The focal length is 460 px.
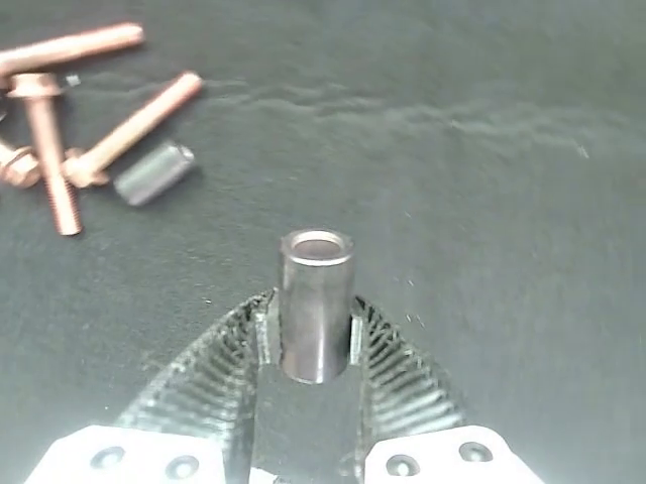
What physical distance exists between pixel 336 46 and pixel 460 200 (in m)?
0.098

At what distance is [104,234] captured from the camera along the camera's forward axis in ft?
0.781

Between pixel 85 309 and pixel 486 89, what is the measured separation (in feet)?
0.772

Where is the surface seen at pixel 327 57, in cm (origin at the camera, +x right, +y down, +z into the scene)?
(0.3, -8.4, 21.8)

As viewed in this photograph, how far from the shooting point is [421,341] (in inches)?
10.07

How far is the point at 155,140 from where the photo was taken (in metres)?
0.225

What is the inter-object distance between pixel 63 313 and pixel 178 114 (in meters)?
0.125

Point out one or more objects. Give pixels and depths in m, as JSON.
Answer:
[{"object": "dark grey metal sleeve", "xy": [317, 303], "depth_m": 0.111}]

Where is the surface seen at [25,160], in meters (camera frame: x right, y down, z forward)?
(-0.136, -0.035, 0.213)

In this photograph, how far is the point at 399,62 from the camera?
21.9 centimetres

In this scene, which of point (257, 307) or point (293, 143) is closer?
point (257, 307)

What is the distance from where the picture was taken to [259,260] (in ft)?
0.798

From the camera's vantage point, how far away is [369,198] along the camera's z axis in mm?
235

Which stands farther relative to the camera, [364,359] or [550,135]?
[550,135]

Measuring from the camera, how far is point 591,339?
257mm

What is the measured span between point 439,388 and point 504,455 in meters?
0.017

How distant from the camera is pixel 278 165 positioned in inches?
9.08
